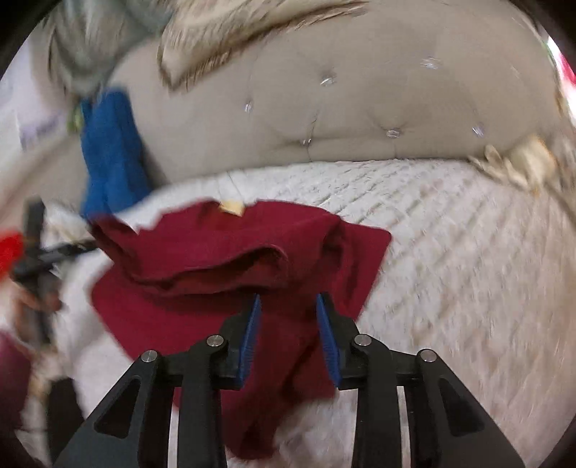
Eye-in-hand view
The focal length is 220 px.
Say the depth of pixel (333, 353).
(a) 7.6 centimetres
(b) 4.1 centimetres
a
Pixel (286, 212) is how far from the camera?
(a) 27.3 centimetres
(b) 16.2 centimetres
a
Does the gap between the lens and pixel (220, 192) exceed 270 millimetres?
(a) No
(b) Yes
b
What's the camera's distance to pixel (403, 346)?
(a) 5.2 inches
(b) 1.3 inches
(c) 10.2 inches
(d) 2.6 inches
a
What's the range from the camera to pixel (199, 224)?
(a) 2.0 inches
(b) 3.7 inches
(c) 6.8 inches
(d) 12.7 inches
d
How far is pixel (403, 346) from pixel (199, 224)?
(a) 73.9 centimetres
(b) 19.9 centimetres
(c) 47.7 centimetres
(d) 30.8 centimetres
d
